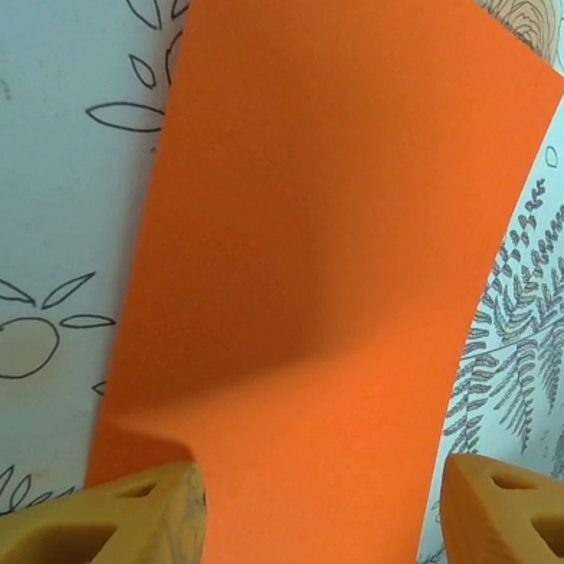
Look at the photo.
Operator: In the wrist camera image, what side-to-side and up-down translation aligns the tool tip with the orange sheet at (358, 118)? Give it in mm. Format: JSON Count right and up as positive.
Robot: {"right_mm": 6, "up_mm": 54}
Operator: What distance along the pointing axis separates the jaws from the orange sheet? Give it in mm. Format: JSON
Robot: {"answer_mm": 29}
